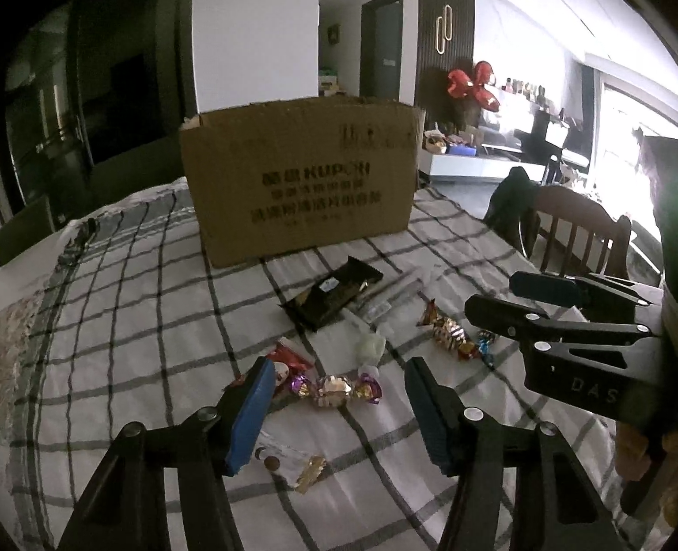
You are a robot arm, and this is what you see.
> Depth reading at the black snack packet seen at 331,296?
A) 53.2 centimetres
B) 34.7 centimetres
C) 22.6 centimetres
C)
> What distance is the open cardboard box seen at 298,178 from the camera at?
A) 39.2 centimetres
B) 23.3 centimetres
B)
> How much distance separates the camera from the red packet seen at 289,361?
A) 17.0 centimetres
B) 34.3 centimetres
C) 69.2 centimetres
A)
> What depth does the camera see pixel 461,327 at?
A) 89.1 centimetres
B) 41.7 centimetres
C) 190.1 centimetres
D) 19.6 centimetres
D)
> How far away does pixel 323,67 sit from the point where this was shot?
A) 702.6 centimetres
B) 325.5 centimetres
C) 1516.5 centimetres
B)
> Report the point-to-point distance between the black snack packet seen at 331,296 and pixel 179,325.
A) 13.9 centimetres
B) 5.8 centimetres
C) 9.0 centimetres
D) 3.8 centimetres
A)
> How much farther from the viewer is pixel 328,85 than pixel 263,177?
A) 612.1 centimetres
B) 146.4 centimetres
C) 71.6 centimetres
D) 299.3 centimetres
D)
